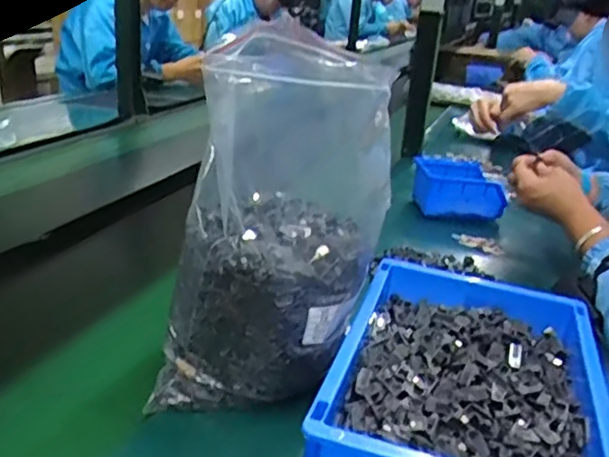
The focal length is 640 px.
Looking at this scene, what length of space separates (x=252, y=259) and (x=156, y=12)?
77.36 inches

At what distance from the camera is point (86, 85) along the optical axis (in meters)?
2.107

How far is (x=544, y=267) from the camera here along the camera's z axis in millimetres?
936

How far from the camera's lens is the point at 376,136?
537mm

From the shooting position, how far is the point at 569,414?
0.503m

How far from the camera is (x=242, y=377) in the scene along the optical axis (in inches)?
20.52

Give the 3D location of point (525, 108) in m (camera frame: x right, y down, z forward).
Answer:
(0.420, -0.228, 1.226)

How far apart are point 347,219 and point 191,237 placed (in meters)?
0.150

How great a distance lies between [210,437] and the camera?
1.681 ft

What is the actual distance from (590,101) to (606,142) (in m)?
0.096

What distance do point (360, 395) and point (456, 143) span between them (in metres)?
1.285

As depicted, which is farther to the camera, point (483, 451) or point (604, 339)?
point (604, 339)

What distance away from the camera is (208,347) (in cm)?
51.7

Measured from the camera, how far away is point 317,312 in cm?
50.3

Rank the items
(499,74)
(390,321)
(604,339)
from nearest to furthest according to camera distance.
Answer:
(390,321)
(604,339)
(499,74)

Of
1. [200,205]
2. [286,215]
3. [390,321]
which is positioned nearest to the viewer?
[200,205]

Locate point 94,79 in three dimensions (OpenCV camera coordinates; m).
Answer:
(-0.677, -0.479, 2.076)

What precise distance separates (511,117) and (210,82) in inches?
38.25

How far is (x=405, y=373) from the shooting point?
1.775ft

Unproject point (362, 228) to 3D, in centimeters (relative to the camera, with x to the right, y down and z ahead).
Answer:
(5.3, 0.0, 58.3)

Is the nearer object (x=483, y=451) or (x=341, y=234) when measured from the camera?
(x=483, y=451)

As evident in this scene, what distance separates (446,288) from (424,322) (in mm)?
66

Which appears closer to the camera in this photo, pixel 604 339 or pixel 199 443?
pixel 199 443
